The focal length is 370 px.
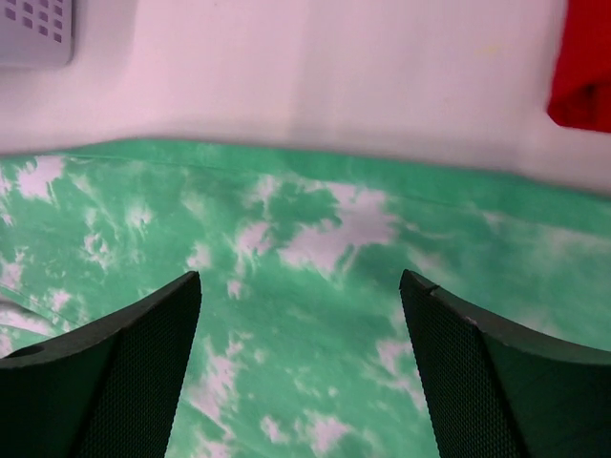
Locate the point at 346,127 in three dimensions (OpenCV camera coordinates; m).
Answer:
(0.027, -0.066, 0.238)

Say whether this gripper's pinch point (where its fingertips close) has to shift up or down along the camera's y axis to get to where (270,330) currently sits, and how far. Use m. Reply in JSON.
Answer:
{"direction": "down", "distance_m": 0.043}

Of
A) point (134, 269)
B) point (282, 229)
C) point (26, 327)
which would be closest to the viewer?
point (282, 229)

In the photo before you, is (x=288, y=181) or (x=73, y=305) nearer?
(x=288, y=181)

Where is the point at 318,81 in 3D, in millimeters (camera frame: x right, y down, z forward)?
(10, -97, 244)

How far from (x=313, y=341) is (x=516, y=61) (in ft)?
0.63

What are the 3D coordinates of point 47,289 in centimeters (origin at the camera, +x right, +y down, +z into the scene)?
(-25.0, 5.8, 36.0)

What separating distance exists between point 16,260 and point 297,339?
0.33 meters

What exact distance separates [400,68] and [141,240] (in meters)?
0.24

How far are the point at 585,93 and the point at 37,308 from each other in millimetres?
461

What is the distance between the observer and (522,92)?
20.0 centimetres

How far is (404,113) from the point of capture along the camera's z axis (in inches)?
8.82

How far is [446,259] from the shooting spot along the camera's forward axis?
206 mm

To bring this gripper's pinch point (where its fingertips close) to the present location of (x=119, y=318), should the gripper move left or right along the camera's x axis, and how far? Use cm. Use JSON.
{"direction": "left", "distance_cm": 4.7}

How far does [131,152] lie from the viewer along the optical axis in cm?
30.7

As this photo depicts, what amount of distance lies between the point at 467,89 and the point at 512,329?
0.17 meters

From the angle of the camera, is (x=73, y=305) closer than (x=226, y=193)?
No

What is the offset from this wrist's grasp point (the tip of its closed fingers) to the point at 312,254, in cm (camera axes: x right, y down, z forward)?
(0.7, -0.6, 8.3)

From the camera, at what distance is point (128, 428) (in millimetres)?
90

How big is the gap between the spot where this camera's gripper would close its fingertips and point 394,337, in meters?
0.08

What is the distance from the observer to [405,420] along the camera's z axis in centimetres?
19.3

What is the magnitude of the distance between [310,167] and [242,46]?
10.4 centimetres

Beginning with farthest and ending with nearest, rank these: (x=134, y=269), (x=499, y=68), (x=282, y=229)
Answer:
1. (x=134, y=269)
2. (x=282, y=229)
3. (x=499, y=68)

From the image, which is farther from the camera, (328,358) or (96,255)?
(96,255)

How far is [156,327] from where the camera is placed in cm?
10.7

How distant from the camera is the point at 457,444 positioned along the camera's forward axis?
98mm

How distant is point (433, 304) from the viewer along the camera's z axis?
11.4 centimetres
